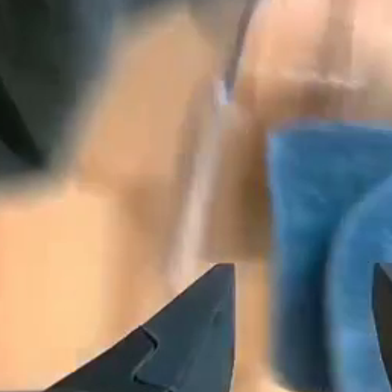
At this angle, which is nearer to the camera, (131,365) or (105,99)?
(131,365)

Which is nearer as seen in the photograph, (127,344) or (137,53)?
(127,344)

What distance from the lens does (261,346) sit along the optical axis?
0.299 meters

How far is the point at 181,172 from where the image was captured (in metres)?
0.246

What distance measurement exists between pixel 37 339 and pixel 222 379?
19.1 cm

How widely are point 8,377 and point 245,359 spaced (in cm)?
13.0

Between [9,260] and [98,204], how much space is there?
0.152ft

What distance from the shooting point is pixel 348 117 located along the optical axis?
260mm

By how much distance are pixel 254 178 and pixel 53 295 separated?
0.114 m

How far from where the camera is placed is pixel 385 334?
93 mm

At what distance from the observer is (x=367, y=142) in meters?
0.205

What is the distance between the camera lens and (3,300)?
24.2 centimetres

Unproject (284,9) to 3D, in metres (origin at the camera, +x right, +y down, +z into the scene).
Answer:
(0.043, -0.089, 0.235)

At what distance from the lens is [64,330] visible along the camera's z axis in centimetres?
25.4

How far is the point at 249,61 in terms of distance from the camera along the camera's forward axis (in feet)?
0.781

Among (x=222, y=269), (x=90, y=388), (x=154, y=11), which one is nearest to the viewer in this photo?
(x=90, y=388)

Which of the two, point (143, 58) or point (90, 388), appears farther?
point (143, 58)

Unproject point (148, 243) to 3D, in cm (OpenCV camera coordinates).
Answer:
(-2.3, 2.4, 25.4)

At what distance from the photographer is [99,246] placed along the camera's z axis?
0.248m

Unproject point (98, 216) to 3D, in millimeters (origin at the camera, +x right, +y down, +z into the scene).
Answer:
(-45, 10, 244)

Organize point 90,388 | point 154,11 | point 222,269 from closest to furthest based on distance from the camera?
point 90,388 < point 222,269 < point 154,11
